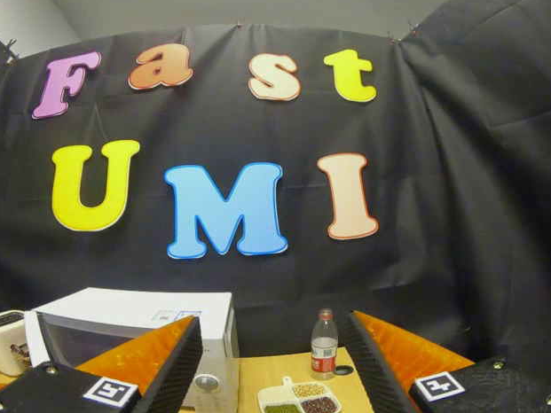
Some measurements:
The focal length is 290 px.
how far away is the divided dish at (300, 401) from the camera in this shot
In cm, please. 43.4 cm
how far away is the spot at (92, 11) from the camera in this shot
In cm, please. 150.9 cm
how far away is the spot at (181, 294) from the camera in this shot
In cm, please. 68.3 cm
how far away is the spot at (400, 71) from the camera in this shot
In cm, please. 94.1 cm
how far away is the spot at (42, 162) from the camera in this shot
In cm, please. 69.6 cm
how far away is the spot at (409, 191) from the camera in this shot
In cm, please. 86.2 cm
